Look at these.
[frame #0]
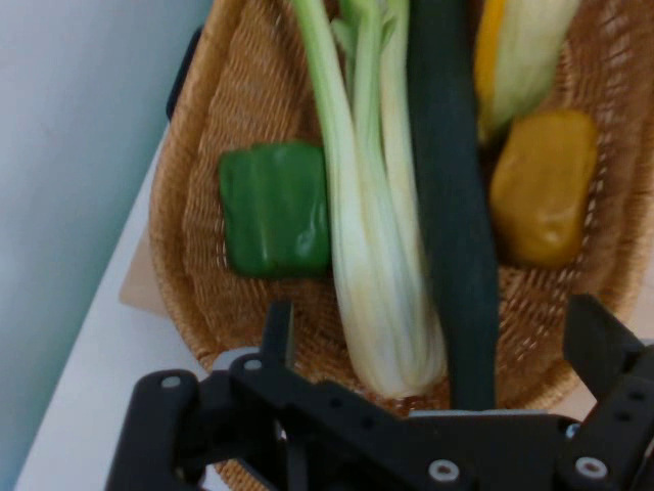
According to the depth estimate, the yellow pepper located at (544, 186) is 330 mm from the camera.
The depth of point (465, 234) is 324 mm.
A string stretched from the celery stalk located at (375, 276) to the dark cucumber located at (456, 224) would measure 51 mm.
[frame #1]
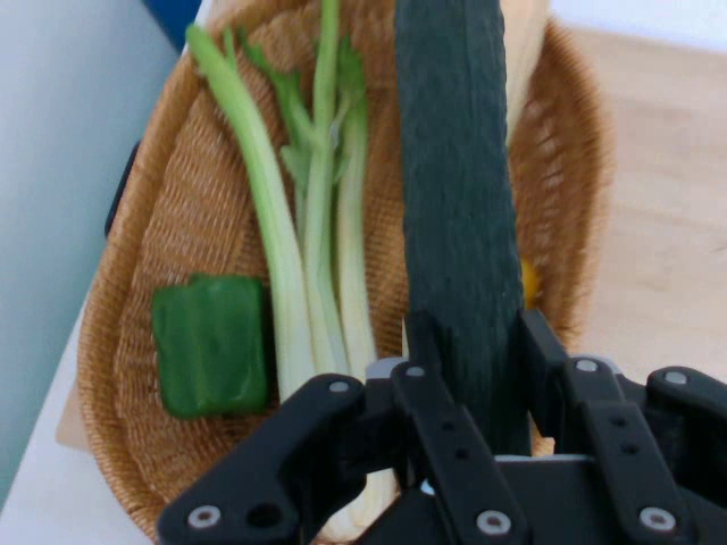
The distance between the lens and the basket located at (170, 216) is 426 mm.
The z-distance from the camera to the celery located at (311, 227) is 393 mm.
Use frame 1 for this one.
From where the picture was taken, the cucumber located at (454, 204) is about 191 mm away.
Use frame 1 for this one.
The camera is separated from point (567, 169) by 404 mm.
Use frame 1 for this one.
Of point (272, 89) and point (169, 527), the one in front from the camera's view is point (169, 527).
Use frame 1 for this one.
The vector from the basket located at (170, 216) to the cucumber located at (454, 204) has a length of 276 mm.
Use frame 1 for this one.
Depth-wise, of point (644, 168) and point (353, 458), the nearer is point (353, 458).
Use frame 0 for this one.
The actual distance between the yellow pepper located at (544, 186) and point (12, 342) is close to 369 mm.
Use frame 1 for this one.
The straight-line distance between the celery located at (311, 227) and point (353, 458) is 258 mm.
